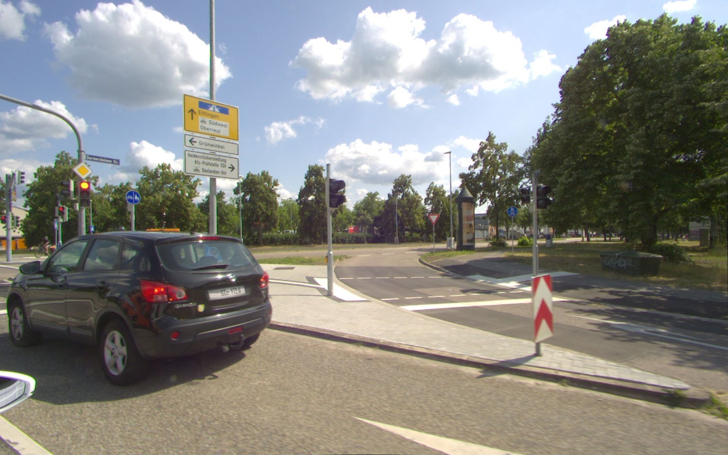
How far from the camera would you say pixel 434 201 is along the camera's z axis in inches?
3129

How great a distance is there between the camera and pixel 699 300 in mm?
9058

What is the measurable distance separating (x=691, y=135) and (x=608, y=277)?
1051 centimetres

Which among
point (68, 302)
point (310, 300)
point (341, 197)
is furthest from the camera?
point (341, 197)

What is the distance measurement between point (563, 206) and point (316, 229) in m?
39.8

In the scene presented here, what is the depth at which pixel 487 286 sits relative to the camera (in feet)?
40.9

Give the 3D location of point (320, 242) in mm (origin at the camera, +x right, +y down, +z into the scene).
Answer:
(-6634, 1184, 56546)

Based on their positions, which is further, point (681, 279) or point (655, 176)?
point (655, 176)

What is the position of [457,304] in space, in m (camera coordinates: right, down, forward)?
(2.27, 1.63, 9.07)

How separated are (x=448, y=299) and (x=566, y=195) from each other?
37.3 ft

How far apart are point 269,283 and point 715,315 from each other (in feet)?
30.0

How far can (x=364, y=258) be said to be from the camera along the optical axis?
1015 inches

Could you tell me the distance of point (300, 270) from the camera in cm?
1572

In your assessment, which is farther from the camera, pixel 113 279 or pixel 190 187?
pixel 190 187

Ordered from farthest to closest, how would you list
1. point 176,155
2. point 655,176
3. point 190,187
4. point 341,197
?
1. point 190,187
2. point 655,176
3. point 176,155
4. point 341,197

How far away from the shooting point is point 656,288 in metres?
10.7

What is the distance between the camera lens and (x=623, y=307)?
8.94 m

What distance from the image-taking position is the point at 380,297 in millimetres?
9913

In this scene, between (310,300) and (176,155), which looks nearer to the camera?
(310,300)

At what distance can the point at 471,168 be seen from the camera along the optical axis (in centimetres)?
3904

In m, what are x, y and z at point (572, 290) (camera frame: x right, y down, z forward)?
(6.21, 1.61, 11.11)

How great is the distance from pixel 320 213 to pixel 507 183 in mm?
26938

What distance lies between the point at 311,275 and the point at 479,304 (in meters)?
7.09
